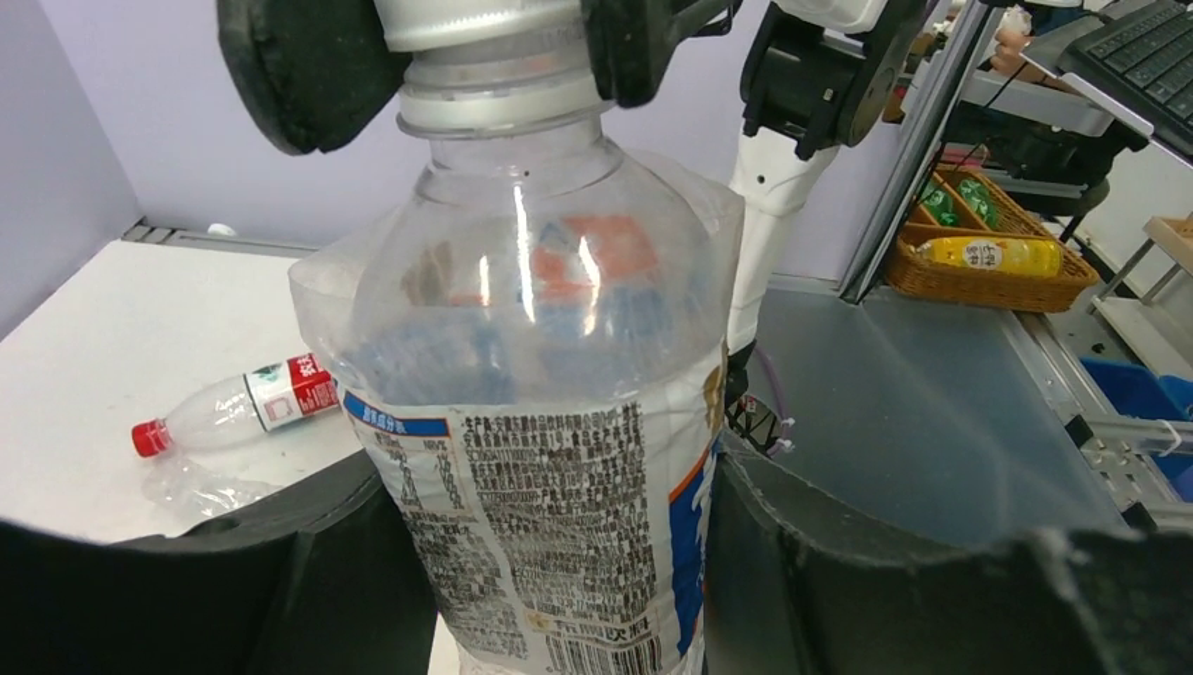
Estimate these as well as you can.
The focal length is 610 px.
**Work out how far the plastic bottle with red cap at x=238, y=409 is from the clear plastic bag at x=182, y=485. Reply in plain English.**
My estimate is 8 cm.

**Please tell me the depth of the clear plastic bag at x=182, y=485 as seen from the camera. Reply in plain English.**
The clear plastic bag at x=182, y=485 sits about 57 cm away.

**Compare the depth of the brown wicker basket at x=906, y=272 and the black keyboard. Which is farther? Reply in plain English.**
I'd go with the brown wicker basket.

